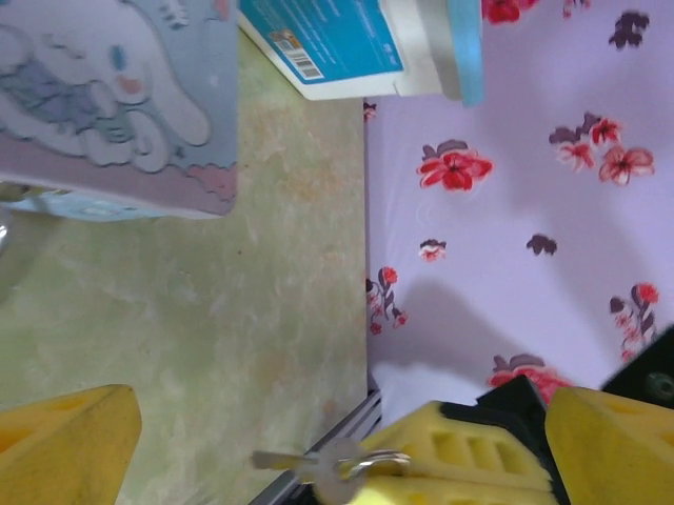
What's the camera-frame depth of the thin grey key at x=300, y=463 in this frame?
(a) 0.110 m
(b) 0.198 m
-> (a) 0.110 m
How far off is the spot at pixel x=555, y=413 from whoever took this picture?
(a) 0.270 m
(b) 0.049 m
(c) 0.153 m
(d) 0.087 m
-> (d) 0.087 m
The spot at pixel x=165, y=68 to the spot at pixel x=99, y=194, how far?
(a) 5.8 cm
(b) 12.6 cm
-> (a) 5.8 cm
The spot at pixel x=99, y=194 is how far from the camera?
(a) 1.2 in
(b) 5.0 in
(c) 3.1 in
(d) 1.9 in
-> (b) 5.0 in
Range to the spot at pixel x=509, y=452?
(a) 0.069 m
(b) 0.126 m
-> (b) 0.126 m
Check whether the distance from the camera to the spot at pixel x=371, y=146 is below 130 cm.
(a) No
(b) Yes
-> (b) Yes
